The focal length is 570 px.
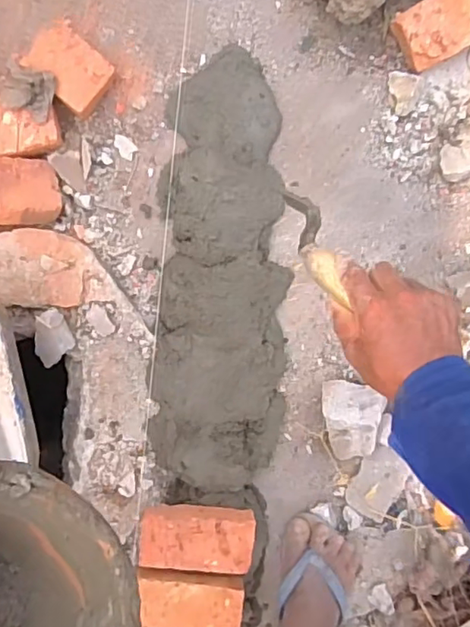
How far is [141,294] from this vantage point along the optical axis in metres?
0.849

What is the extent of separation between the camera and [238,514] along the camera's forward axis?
818mm

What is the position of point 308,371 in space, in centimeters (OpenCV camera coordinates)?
(11.3, 8.9, 88.4)

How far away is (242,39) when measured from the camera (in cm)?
84.7

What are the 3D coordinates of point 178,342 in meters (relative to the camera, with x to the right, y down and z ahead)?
(-0.081, 0.042, 0.820)

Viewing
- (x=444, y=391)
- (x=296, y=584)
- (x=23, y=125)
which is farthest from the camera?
(x=296, y=584)

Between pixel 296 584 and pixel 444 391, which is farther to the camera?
pixel 296 584

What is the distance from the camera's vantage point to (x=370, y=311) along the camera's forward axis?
470mm

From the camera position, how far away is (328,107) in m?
0.862

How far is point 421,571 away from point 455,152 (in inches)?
24.78

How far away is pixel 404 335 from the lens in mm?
460

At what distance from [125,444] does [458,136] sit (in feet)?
2.235

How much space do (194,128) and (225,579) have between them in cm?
65.4

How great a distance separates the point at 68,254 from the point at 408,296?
1.646 feet

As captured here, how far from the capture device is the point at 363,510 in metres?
0.890

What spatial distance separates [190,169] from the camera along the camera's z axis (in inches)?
32.76

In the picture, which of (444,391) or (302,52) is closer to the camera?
(444,391)

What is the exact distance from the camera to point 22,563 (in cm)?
53.8

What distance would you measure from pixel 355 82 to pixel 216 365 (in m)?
0.469

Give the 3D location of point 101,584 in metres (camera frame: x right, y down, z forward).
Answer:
(-0.114, 0.231, 0.484)

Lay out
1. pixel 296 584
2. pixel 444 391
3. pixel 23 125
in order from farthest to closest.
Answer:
1. pixel 296 584
2. pixel 23 125
3. pixel 444 391

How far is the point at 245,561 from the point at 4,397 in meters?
0.403

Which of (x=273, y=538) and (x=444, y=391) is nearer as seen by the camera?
(x=444, y=391)
